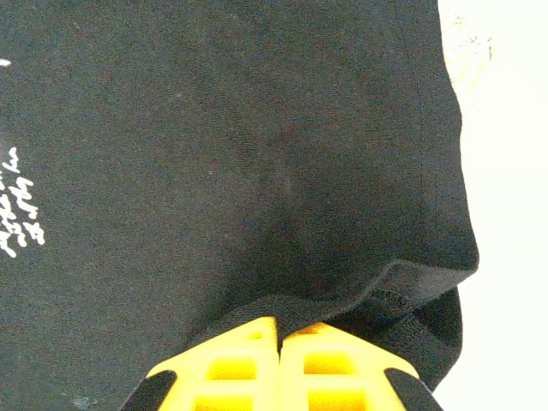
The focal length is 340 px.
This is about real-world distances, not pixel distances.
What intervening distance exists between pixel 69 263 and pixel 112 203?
3.8 centimetres

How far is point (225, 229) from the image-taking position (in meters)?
0.165

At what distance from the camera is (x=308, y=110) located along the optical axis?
15.7 cm

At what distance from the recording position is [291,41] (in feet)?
0.504

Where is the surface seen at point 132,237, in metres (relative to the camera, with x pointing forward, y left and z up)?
(0.165, 0.071, -0.016)

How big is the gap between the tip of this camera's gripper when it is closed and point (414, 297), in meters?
0.065

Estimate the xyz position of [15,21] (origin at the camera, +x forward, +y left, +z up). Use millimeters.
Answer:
(151, 118, 84)

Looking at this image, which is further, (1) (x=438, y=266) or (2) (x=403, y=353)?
(1) (x=438, y=266)

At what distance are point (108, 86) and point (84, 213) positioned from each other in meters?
0.062

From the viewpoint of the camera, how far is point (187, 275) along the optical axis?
0.551 ft

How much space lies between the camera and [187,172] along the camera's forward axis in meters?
0.162

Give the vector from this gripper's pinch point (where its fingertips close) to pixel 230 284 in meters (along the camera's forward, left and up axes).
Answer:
(0.075, 0.023, -0.004)

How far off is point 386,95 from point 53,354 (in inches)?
8.43

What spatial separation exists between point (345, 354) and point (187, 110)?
0.424 feet

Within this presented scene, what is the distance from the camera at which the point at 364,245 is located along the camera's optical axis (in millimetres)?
163

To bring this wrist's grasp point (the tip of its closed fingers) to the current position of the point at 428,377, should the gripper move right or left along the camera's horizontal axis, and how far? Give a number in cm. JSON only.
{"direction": "right", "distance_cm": 5.7}

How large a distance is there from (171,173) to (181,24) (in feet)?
0.224

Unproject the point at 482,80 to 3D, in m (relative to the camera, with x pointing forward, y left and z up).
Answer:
(0.158, -0.099, 0.060)

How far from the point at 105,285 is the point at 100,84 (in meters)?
0.098

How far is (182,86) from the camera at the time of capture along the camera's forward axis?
15.6 cm

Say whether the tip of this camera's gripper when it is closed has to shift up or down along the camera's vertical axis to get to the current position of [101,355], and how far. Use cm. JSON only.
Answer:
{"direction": "down", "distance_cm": 4.4}

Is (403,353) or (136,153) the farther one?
(136,153)

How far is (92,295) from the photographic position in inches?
6.65

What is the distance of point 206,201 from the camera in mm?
163
